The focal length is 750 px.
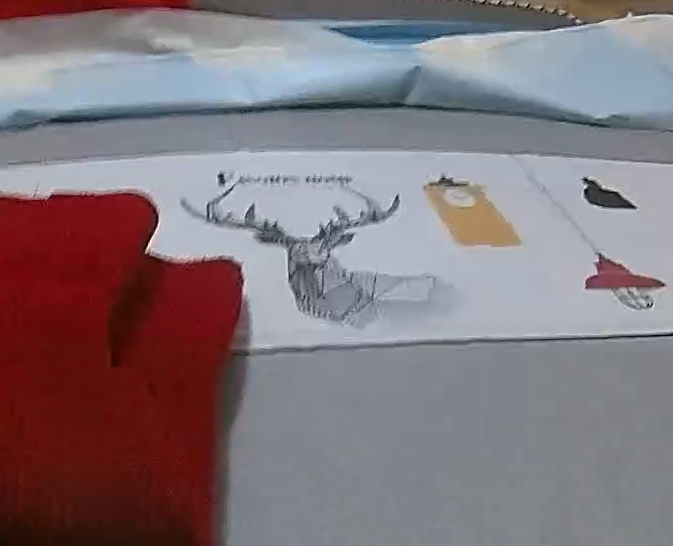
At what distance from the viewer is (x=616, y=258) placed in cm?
61.9

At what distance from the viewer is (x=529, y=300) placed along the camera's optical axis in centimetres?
54.8

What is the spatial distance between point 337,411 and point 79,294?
0.161 m

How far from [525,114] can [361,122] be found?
0.726ft

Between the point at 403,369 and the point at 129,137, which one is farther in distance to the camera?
the point at 129,137

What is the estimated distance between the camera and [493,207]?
0.674 m

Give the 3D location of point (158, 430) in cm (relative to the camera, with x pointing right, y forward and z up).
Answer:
(-7.5, 30.8, -6.6)

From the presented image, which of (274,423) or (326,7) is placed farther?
(326,7)

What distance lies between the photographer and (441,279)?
0.560 m

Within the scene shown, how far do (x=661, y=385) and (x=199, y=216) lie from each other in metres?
0.377

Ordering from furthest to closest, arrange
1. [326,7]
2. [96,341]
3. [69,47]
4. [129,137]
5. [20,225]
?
1. [326,7]
2. [69,47]
3. [129,137]
4. [20,225]
5. [96,341]

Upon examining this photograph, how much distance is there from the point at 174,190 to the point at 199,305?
0.252 meters

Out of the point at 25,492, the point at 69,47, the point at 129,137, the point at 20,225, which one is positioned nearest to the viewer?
the point at 25,492

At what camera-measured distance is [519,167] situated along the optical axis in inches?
29.94

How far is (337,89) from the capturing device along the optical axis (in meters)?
0.860

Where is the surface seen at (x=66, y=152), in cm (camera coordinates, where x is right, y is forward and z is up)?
(-26.2, 71.3, 12.5)

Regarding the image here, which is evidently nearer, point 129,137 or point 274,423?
point 274,423

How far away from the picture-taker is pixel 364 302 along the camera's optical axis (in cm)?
52.1

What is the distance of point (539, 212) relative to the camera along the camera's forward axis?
0.674m

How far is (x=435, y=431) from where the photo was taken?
0.418 metres

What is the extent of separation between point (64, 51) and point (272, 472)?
72.6 cm

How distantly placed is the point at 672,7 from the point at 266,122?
3.858 feet

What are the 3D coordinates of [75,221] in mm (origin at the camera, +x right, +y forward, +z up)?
(-150, 422, 32)
